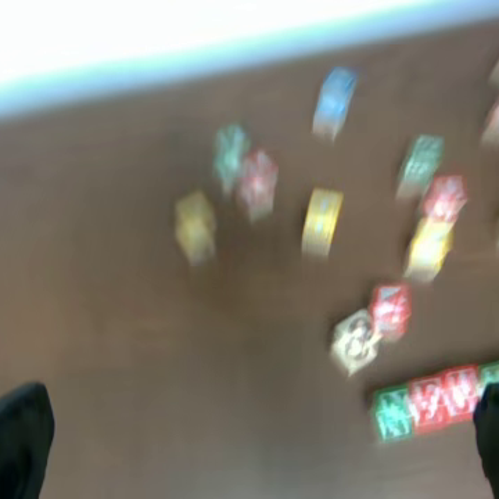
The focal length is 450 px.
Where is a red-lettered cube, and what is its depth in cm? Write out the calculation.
Location: (460, 381)
Edge pixels: (459, 368), (466, 420)
Size in pixels = sqrt((466 - 459)**2 + (420 - 368)**2) = 52 px
True size ~ 4.4 cm
Distance from the camera = focal length * true size / size in pixels = 450 * 4.4 / 52 = 38.1 cm
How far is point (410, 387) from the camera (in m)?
0.374
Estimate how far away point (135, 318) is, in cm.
44.1
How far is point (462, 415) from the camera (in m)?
0.374
